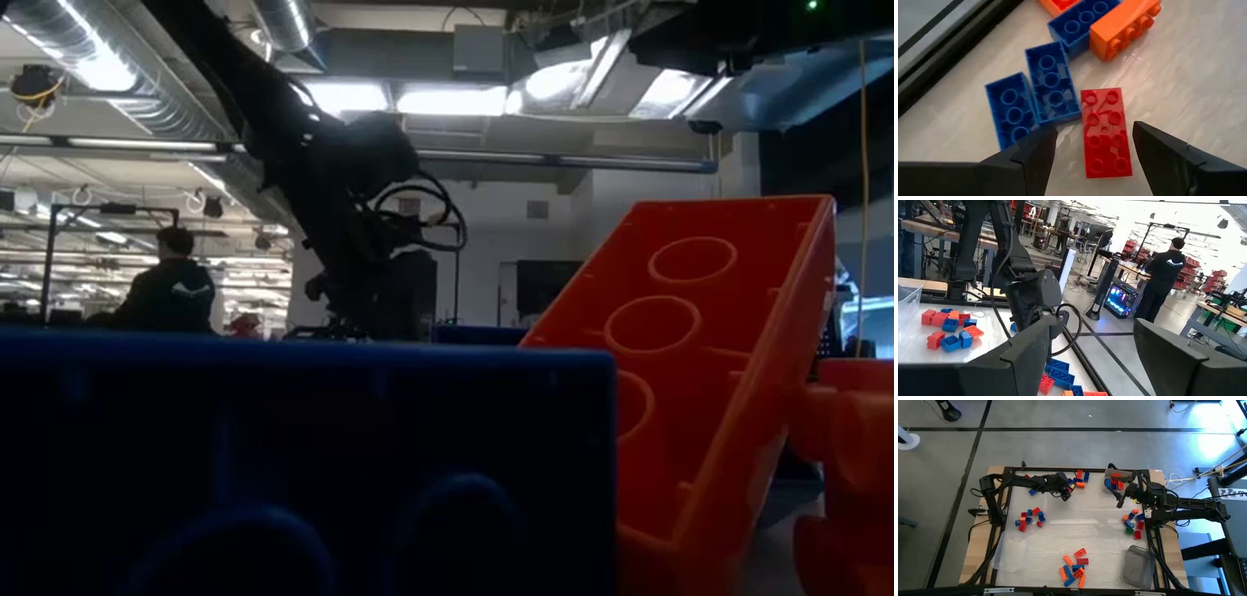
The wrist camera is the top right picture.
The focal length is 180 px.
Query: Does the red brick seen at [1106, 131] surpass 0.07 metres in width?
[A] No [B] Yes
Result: A
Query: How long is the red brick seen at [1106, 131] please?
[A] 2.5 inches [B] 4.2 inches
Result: A
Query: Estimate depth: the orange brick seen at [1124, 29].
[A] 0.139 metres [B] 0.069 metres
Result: A
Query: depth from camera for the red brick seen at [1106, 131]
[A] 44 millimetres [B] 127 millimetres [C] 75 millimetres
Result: B
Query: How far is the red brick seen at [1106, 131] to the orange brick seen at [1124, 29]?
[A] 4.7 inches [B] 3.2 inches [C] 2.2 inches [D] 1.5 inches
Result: B
